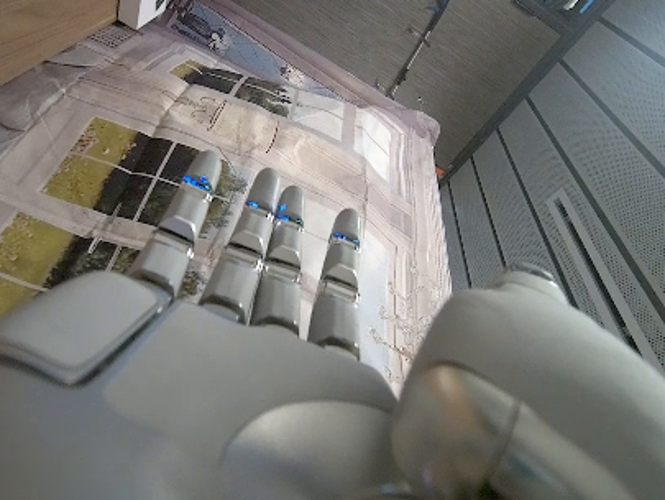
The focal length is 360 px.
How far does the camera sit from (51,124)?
49.6cm

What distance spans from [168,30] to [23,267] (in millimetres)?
686

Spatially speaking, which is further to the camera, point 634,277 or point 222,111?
point 634,277

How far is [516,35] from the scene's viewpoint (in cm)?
191.3

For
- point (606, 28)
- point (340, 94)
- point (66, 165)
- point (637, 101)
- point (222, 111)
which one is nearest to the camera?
point (66, 165)

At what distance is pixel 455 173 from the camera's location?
2433 millimetres

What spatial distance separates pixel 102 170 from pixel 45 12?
0.27 meters

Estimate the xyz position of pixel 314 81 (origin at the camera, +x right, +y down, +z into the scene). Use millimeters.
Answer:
(-57, -448, 1045)

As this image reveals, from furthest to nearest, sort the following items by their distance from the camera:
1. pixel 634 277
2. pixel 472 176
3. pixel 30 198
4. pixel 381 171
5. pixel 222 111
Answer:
pixel 472 176
pixel 634 277
pixel 381 171
pixel 222 111
pixel 30 198

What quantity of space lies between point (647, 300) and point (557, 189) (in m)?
0.59

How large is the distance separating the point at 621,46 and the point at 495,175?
2.195 ft

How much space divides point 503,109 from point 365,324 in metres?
2.00

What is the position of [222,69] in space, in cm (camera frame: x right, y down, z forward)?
(-25.7, -38.5, 81.7)

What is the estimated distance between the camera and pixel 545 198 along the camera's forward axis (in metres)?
1.68

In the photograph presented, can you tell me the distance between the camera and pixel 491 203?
1986 millimetres

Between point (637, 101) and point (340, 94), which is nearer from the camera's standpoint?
point (340, 94)

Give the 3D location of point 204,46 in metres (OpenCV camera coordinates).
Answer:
(-0.325, -0.472, 0.882)

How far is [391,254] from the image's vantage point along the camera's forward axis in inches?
27.53

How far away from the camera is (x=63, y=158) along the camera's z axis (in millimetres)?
477

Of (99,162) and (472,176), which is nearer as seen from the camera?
(99,162)

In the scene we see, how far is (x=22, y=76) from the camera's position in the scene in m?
0.53

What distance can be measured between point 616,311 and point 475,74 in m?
1.32

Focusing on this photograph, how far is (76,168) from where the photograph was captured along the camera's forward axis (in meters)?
0.48
